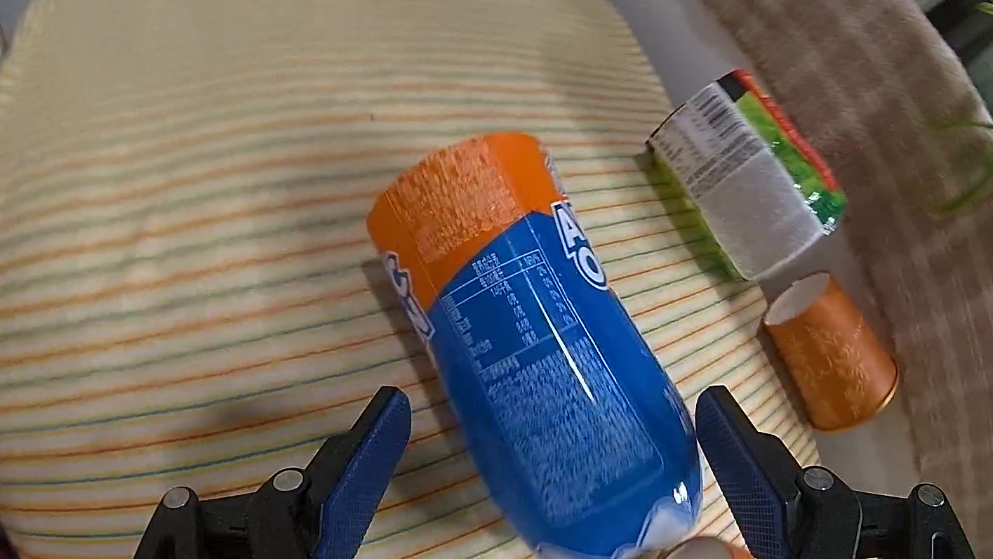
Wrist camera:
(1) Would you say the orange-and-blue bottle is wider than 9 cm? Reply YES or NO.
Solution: NO
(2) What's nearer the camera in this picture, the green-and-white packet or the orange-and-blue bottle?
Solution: Looks like the orange-and-blue bottle.
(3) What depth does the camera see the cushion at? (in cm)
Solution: Estimated at 18.2 cm.
